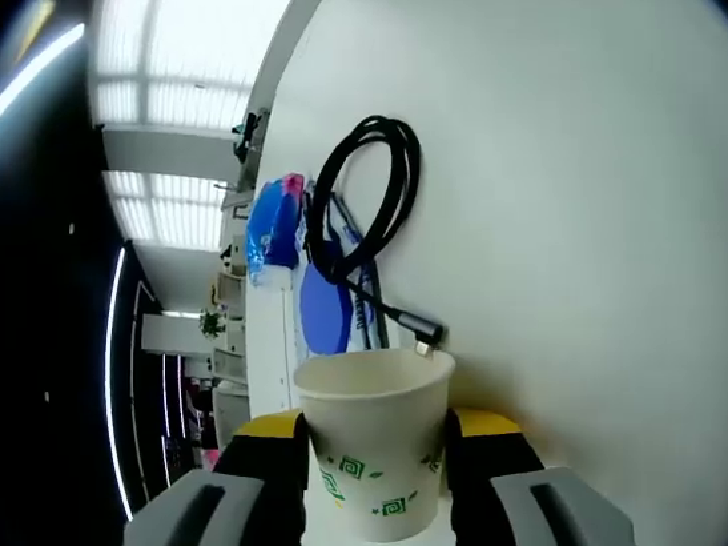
<question>Guess how far the white round tabletop seen at 590,211 is from the lens. Answer in inches. Digits only.</question>
<answer>3.0</answer>
<question>I'm wondering how far the white round tabletop seen at 590,211 is from the spot at 600,259. Answer in inches. Digits only.</question>
<answer>0.7</answer>
<question>How far is the spot at 172,273 from me, looking through this camera in inches? Digits only.</question>
<answer>185.4</answer>
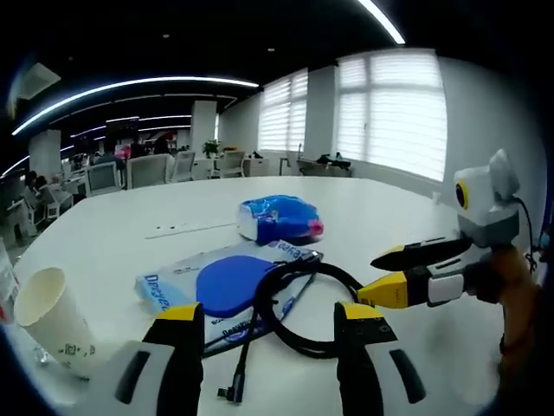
<question>Guess how far the blue disc seen at 228,284 is from the lens. Answer in inches. Digits only.</question>
<answer>7.4</answer>
<question>I'm wondering how far the spot at 238,162 is from the blue plastic pouch seen at 280,218. Answer in inches. Digits only.</question>
<answer>119.1</answer>
<question>How far is the blue plastic pouch seen at 280,218 from me, looking through this camera in inches? Digits only.</question>
<answer>12.2</answer>
